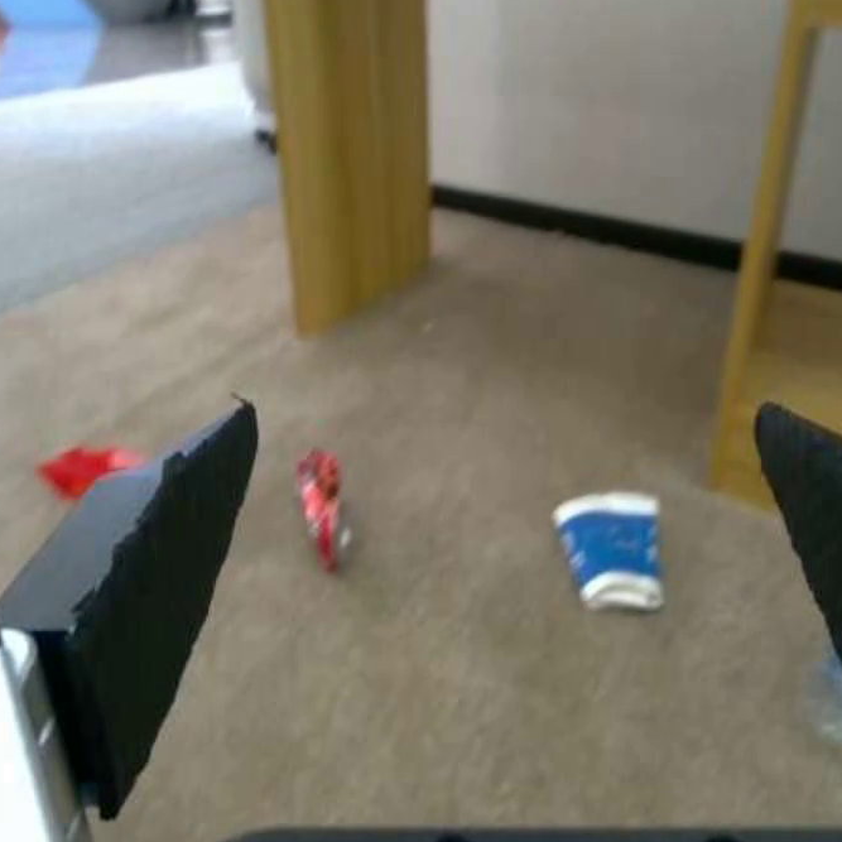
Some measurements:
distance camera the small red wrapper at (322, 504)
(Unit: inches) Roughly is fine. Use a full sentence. Measured from the camera, the small red wrapper at (322, 504) is 26 in away.
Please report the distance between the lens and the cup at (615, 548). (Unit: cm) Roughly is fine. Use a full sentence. The camera is separated from the cup at (615, 548) by 61 cm.
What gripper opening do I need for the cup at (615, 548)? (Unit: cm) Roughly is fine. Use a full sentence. The breadth of the cup at (615, 548) is about 9 cm.
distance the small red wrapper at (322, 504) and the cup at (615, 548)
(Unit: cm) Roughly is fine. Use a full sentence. The Euclidean distance from the small red wrapper at (322, 504) to the cup at (615, 548) measures 31 cm.
